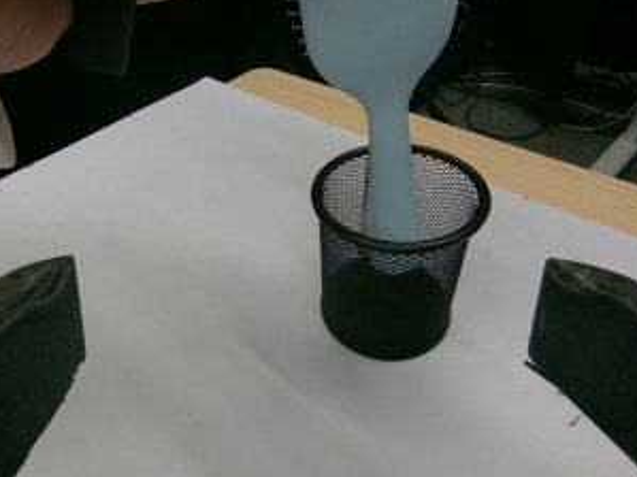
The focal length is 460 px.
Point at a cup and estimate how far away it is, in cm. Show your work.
Position in the image: (388, 280)
Opposite edges: (320, 255), (465, 250)
Span in pixels = √((465 - 320)² + (255 - 250)²) = 145 px
Physical span ≈ 7.5 cm
Depth = focal length · physical span / span in pixels = 460 · 7.5 / 145 = 23.8 cm
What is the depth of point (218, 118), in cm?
51.4
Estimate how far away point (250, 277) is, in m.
0.339
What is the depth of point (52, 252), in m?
0.381
